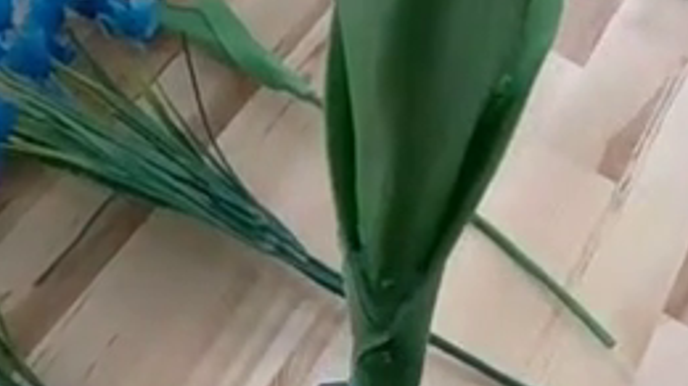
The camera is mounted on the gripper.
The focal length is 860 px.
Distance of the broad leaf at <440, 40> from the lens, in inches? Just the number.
3.2
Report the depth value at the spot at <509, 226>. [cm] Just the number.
41.4
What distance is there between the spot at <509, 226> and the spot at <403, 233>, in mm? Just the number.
334
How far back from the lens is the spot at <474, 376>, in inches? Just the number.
14.4
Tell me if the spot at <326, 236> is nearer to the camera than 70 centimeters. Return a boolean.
true
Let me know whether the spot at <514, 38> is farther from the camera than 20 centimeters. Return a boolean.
false
